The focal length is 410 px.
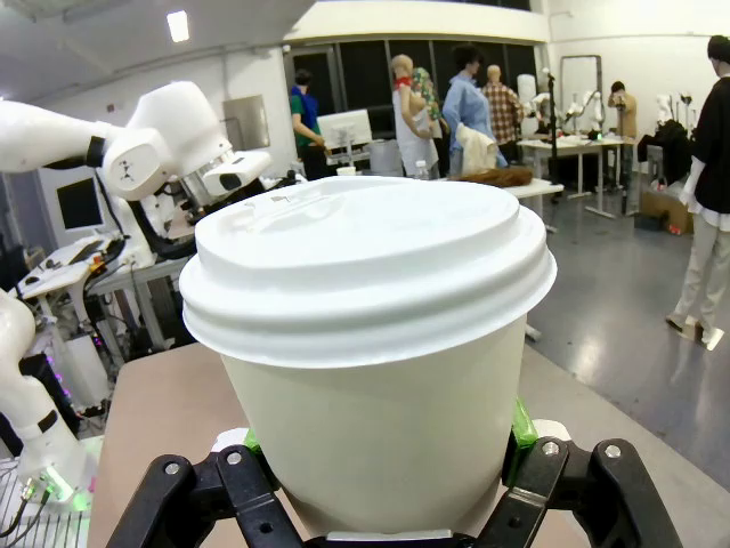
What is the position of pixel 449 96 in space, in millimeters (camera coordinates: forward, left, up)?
(2667, -594, 1305)

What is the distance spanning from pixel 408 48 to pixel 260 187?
669.2cm

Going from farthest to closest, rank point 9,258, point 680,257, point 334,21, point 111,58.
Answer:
1. point 334,21
2. point 111,58
3. point 680,257
4. point 9,258

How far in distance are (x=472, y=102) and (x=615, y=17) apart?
14.758ft

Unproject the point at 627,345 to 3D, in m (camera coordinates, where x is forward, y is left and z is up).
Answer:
(2.096, -1.552, -0.365)

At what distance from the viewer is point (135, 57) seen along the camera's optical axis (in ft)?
14.135

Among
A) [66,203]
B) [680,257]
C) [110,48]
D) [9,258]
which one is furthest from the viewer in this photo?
[110,48]

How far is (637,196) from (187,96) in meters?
5.359

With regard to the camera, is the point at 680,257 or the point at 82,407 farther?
the point at 680,257

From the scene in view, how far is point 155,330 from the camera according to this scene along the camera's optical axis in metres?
2.005

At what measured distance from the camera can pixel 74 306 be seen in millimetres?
1883

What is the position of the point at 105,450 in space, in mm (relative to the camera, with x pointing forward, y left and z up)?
(587, 454, -292)

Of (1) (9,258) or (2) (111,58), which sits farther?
(2) (111,58)

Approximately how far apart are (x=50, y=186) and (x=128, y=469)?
20.941 feet

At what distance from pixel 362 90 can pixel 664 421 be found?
6.127 meters

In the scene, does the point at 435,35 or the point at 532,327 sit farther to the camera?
the point at 435,35

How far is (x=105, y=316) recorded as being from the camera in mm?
1948

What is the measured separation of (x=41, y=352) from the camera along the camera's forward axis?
5.760ft

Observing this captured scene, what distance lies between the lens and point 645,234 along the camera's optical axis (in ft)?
11.769

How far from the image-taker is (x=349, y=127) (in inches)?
197.33

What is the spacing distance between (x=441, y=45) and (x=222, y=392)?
7.045m

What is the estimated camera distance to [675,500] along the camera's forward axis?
0.369 meters

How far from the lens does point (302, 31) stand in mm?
5383
